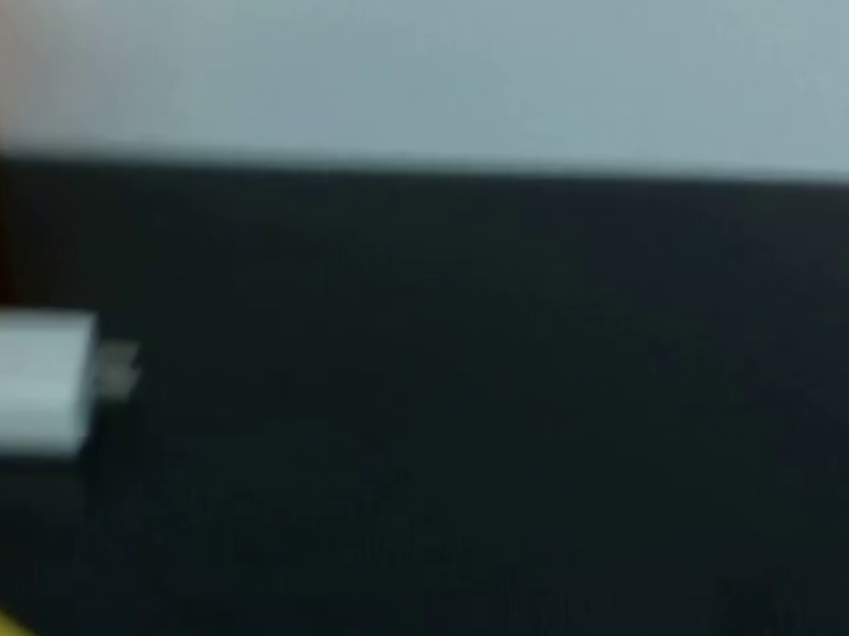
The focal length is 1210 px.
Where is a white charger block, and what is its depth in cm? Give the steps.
Position in the image: (10, 375)
Opposite edges: (5, 453), (9, 312)
Apparent size = sqrt((9 - 5)**2 + (453 - 312)**2) = 141 px
Real size ~ 5.0 cm
Distance from the camera = focal length * real size / apparent size = 1210 * 5.0 / 141 = 42.9 cm
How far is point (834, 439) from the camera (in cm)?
42.6
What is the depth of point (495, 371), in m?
0.451
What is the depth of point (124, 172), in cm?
55.7
